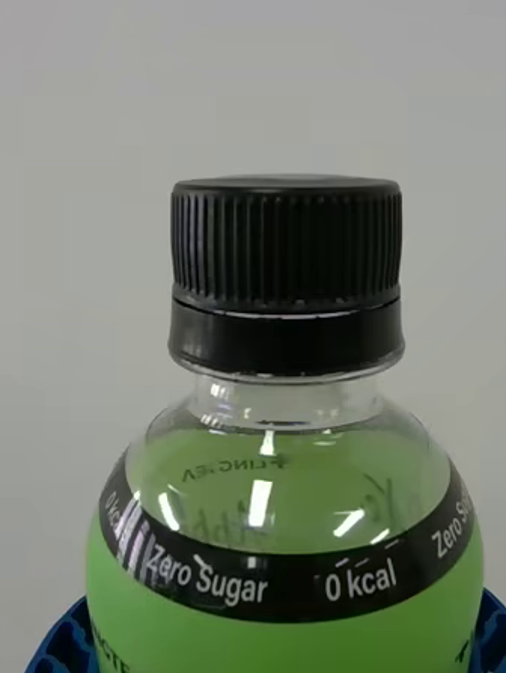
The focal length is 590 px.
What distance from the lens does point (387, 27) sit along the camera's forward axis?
28.7cm

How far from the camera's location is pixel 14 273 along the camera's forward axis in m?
0.321

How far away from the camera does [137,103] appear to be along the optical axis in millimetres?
309

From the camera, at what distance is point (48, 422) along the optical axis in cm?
31.6

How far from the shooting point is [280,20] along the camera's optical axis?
0.297 metres

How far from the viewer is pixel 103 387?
0.311 meters

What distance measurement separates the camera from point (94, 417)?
12.26 inches

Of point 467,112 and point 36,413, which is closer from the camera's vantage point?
point 467,112

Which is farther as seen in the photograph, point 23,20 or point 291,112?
point 23,20

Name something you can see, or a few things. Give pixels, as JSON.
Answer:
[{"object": "green bottle", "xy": [285, 612]}]

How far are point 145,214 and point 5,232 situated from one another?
7.7 cm

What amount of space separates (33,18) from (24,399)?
0.642 ft

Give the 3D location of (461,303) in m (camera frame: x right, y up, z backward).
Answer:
(0.100, 0.016, -0.279)

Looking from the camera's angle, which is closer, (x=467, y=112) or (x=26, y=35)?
(x=467, y=112)

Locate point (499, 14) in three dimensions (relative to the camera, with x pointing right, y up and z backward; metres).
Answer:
(0.114, 0.148, -0.278)

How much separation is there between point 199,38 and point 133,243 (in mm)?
105

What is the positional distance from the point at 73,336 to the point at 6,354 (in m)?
0.039

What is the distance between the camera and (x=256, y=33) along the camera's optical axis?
0.299 m
